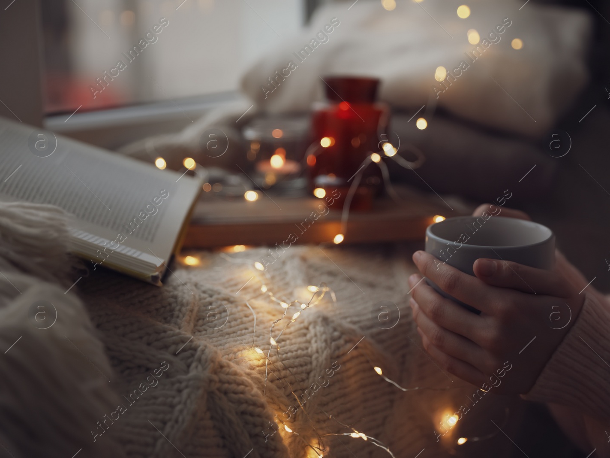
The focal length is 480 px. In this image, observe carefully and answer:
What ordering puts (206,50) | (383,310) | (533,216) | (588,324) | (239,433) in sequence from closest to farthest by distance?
(239,433) → (588,324) → (383,310) → (533,216) → (206,50)

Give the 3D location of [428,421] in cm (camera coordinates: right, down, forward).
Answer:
(14, 21, 54)

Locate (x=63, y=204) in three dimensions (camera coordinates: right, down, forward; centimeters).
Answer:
(-26, -3, 52)

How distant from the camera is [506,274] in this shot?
1.35ft

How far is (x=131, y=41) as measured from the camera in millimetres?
1113

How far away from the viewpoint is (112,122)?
1.00 m

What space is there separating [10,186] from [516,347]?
53 cm

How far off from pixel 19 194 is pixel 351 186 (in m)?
0.43

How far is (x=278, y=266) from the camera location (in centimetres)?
63

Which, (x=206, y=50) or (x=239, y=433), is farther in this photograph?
(x=206, y=50)

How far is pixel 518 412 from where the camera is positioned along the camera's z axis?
0.62m

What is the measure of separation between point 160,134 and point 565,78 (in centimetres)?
84

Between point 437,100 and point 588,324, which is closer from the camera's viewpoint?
point 588,324

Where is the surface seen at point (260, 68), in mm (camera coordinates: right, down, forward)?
(-92, -334, 1006)

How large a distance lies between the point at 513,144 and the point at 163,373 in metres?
0.71

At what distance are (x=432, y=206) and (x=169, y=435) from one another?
0.53 m

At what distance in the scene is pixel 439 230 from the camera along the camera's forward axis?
1.59 ft

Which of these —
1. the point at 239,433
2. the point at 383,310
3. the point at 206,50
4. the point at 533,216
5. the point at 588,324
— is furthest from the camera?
the point at 206,50

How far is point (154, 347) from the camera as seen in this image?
409mm

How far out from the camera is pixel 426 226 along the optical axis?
0.69 metres

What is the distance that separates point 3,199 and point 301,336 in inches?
12.9

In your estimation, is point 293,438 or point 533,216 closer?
point 293,438

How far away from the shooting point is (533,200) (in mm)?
858
